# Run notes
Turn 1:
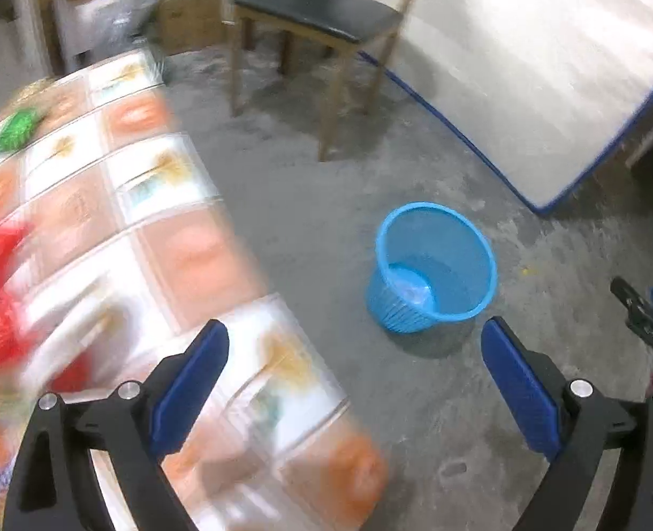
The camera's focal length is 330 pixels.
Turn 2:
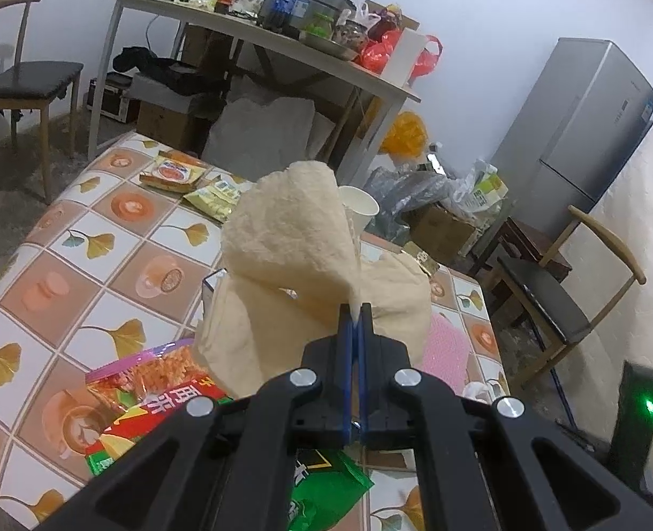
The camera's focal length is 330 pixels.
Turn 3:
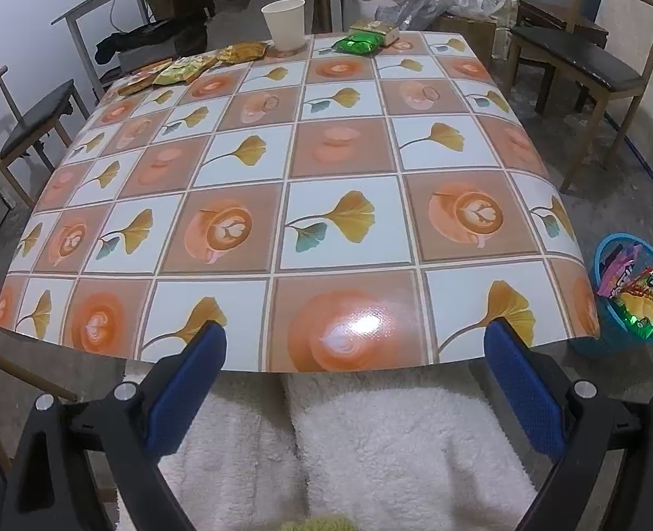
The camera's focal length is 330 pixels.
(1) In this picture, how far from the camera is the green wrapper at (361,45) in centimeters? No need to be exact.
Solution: 45 cm
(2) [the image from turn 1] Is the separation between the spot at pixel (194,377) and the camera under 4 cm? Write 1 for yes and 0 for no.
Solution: 0
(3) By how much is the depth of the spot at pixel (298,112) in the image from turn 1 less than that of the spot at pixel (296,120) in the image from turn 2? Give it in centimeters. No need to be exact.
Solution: 41 cm
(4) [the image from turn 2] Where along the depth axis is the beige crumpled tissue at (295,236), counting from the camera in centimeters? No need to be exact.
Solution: 13 cm
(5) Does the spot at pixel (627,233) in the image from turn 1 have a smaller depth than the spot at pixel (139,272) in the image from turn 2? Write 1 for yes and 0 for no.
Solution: 0
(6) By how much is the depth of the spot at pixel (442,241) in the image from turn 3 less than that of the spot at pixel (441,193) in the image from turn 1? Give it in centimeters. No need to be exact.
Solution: 75 cm
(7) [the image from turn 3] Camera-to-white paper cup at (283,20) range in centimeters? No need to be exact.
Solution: 44 cm
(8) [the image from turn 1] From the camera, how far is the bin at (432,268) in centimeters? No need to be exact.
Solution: 77 cm
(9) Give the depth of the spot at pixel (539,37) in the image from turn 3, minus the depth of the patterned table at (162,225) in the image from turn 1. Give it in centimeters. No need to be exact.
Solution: 44 cm
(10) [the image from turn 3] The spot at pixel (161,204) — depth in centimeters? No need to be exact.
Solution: 31 cm
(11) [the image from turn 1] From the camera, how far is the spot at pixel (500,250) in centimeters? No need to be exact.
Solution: 92 cm
